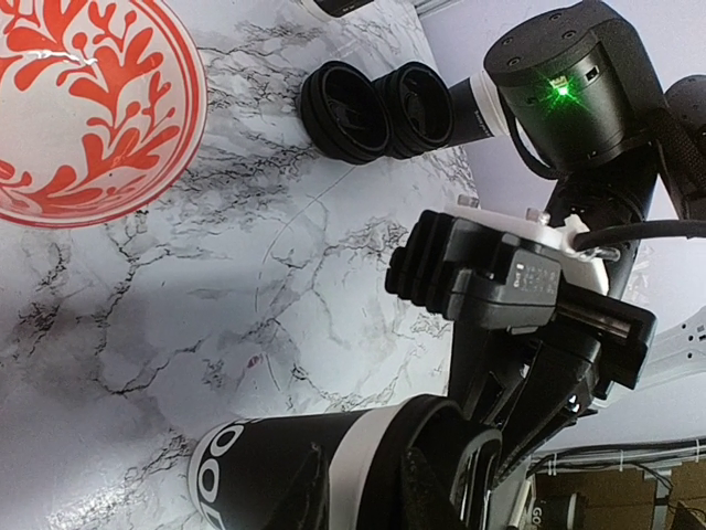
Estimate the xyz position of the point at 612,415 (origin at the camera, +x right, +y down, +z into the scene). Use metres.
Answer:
(0.496, 0.281, 0.579)

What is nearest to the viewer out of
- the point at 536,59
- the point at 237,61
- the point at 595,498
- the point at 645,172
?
the point at 536,59

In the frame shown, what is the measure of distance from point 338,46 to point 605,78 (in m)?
0.24

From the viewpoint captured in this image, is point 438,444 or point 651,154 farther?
point 651,154

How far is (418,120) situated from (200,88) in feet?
0.69

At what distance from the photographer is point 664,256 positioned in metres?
0.49

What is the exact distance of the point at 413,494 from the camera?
0.227ft

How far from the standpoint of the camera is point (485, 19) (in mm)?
619

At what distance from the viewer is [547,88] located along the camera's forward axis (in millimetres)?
126

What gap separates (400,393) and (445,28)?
653 millimetres

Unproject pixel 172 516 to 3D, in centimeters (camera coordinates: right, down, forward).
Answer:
(-8.4, 10.9, 12.7)

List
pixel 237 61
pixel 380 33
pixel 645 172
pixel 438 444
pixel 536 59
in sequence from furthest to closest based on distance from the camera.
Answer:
pixel 380 33 > pixel 237 61 > pixel 645 172 > pixel 536 59 > pixel 438 444

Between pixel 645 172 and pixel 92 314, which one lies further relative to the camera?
pixel 645 172

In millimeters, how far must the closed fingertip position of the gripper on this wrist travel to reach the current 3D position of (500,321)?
55

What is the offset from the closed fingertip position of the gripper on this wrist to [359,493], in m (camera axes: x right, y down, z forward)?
(-0.001, 0.003, -0.010)

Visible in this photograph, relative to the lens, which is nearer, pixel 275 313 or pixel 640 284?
pixel 275 313

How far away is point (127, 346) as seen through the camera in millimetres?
132

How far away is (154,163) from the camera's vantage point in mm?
121

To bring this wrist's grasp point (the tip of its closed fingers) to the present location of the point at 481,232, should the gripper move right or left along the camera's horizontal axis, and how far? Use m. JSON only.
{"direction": "right", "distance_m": 0.032}

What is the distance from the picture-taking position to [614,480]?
1.825 feet

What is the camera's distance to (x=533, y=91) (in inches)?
5.09

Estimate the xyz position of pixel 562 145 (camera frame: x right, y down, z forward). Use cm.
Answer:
(9.3, -5.9, 14.8)

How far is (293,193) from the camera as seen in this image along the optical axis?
0.735 feet

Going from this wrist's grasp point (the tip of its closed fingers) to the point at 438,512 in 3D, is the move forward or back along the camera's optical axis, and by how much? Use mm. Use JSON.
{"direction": "back", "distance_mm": 31}

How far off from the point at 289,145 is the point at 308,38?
11.3 cm

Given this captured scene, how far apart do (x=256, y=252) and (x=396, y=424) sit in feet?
0.42

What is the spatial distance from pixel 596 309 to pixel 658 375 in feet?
1.89
